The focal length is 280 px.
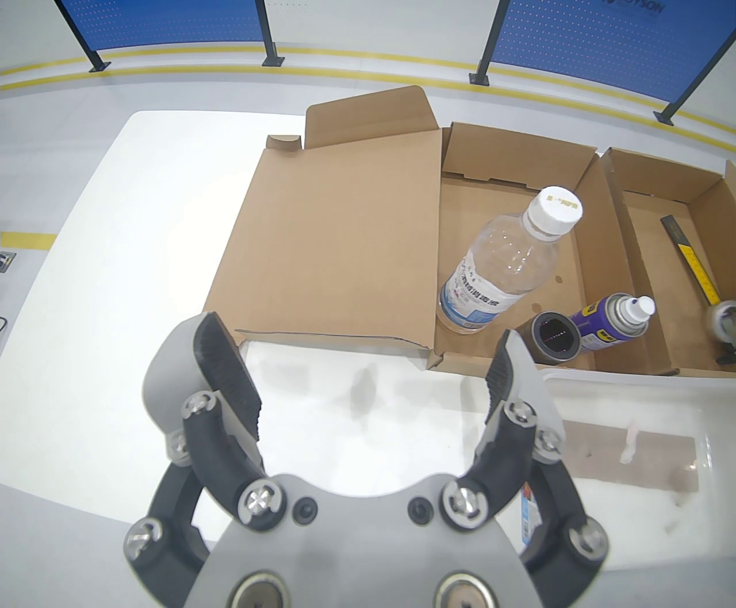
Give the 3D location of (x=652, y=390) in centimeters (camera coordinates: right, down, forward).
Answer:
(34.9, 9.1, 30.3)

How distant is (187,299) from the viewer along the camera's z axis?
1.110 ft

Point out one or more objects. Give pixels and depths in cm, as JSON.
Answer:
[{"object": "table", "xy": [115, 288], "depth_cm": 34.3}]

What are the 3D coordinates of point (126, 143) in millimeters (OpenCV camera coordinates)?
(-400, -291, 437)

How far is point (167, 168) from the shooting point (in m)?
0.416

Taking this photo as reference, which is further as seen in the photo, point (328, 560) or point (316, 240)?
point (316, 240)

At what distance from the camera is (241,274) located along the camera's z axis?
342 mm

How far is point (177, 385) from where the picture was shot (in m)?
0.080

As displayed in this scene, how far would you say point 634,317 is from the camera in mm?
225

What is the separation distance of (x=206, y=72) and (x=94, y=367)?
2450 mm

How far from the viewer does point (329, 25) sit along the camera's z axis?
1.704 metres

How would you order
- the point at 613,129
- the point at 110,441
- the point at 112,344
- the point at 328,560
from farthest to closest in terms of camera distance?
the point at 613,129 → the point at 112,344 → the point at 110,441 → the point at 328,560

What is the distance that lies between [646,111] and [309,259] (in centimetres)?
289.7

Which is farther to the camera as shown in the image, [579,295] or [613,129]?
[613,129]

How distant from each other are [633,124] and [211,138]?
8.907 ft

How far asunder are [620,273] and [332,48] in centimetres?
244.0

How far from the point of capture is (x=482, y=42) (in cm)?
167.6

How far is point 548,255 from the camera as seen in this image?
0.194 meters
